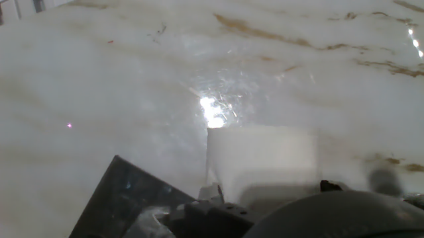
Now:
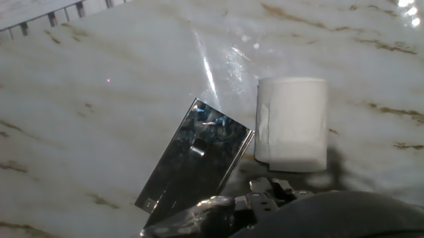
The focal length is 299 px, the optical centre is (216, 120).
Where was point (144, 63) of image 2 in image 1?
[40, 105]
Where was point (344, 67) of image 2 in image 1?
[343, 102]
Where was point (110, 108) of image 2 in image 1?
out of view
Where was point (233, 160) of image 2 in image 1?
out of view
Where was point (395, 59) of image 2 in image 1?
[421, 90]
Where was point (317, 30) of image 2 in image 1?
[299, 49]
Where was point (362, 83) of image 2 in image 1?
[373, 127]
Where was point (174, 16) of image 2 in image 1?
[88, 35]
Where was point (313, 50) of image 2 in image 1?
[295, 79]
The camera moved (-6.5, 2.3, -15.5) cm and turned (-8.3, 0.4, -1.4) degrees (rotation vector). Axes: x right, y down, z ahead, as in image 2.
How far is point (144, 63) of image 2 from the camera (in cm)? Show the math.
In image 1: (40, 105)
Lens distortion: small
With the camera's turn undone = (40, 105) rotated by (8.3, -0.4, 1.4) degrees = (35, 56)
Disparity in x = 35 - 144 = -109 px
Pixels from centre = 35 - 216 = -181 px
Depth = (focal length * move right - pixels from centre * move ahead) / disparity = (299 * (-6.5) - (-181) * (-15.5)) / (-109) = (-1943.5 - 2805.5) / (-109) = -4749 / (-109) = 43.6 cm
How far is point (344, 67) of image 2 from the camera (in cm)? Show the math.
In image 1: (343, 102)
Lens distortion: small
With the camera's turn undone = (343, 102) rotated by (8.3, -0.4, 1.4) degrees = (344, 61)
Disparity in y = 61 - 67 = -6 px, too small to triangulate
Estimated depth ≈ 43.2 cm
